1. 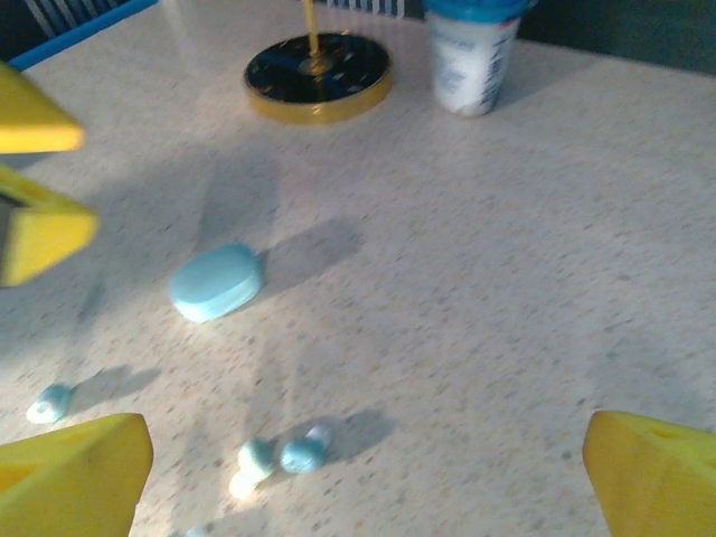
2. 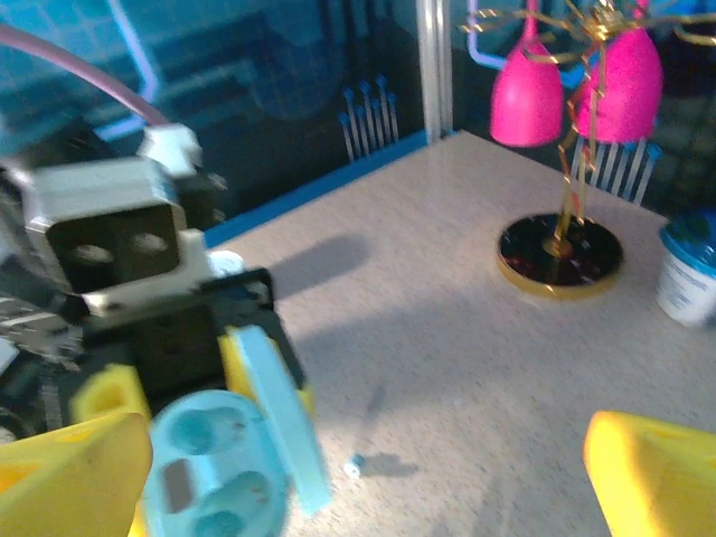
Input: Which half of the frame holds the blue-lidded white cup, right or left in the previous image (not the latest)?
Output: right
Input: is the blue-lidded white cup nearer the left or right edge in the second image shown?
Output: right
